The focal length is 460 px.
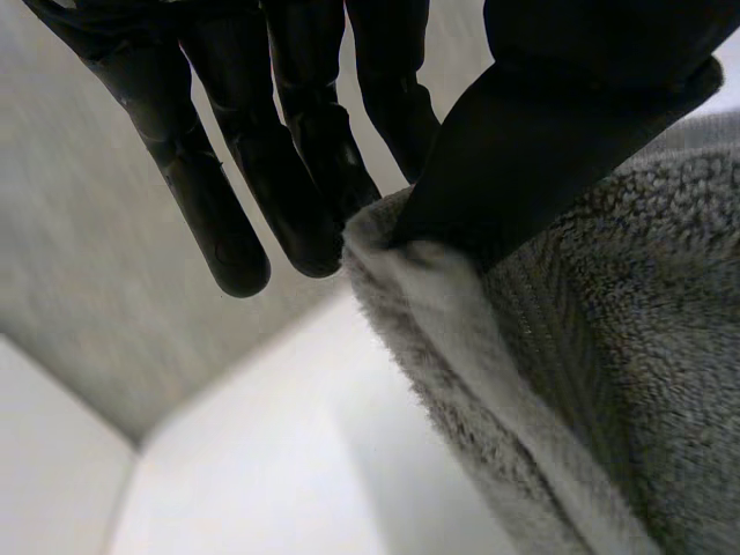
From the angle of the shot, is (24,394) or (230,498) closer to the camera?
(230,498)

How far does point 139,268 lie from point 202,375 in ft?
0.558

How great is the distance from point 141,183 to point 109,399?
0.296 meters

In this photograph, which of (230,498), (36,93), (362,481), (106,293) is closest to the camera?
(362,481)

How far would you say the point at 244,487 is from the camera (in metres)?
0.419

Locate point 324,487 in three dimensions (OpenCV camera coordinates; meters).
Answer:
(-0.037, 0.164, 0.360)

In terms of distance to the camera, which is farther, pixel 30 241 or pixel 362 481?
pixel 30 241

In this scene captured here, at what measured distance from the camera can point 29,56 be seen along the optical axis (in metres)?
0.478

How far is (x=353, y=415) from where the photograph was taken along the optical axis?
414 mm

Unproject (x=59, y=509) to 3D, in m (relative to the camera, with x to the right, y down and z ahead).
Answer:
(-0.318, 0.233, 0.460)

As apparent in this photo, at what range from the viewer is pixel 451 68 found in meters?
0.600

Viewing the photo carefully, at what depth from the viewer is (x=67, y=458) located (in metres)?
0.509

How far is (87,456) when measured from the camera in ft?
1.755

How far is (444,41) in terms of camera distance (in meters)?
0.587

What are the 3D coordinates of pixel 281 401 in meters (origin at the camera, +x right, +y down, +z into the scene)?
(-0.100, 0.135, 0.507)

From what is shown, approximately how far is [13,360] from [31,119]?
0.917ft

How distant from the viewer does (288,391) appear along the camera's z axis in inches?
20.34

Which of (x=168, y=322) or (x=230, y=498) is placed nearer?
(x=230, y=498)

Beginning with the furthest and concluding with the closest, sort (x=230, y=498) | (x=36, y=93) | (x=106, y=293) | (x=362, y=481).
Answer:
(x=106, y=293) > (x=36, y=93) > (x=230, y=498) > (x=362, y=481)

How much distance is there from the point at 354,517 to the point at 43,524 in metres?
0.334

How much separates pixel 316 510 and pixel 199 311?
34.8 centimetres

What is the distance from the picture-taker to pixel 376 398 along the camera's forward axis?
0.416m

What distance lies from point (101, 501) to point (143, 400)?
0.142 meters
